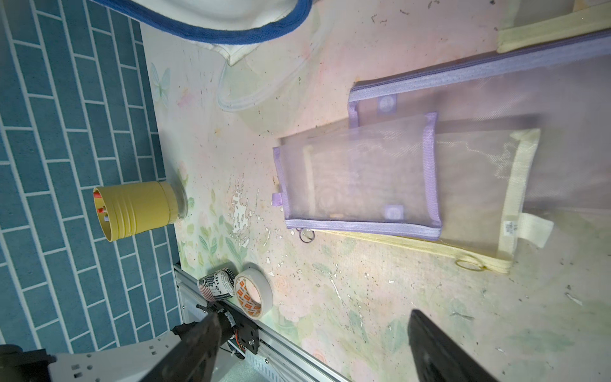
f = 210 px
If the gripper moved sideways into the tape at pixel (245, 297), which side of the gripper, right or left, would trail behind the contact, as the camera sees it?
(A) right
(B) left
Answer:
(A) right
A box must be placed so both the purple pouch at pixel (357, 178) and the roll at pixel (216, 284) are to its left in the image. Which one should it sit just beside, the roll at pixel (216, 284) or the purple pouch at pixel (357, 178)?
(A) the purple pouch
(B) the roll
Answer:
(A) the purple pouch
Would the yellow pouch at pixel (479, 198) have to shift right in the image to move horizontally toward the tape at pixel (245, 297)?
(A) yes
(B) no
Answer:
(B) no
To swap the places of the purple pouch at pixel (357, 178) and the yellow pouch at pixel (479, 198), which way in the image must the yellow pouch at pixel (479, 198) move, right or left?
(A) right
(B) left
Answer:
(B) left
